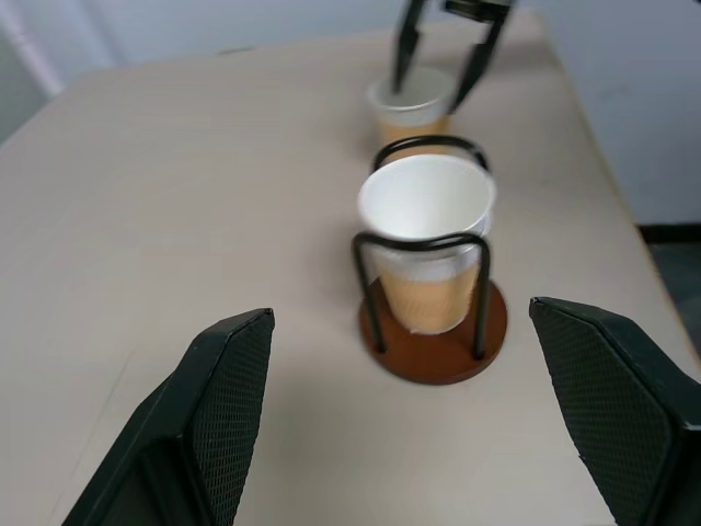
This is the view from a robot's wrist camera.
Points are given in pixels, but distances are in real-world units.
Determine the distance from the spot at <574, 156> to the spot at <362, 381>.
0.281 metres
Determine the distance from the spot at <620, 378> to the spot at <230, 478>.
0.067 metres
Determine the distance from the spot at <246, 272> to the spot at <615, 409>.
0.316 metres
